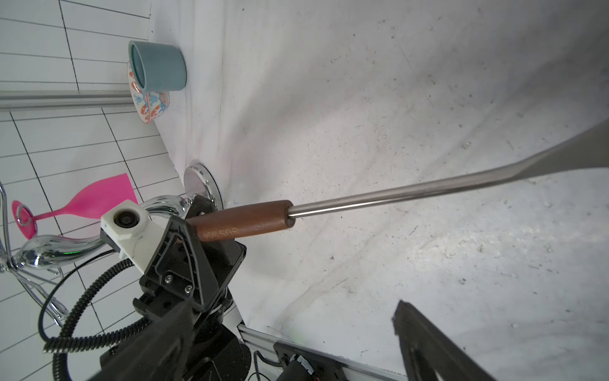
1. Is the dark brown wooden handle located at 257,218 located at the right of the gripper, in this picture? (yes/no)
no
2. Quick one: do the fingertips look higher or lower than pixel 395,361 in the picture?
higher
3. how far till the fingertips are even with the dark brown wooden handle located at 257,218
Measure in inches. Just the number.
2.3
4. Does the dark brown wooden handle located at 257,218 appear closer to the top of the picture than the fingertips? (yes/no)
yes
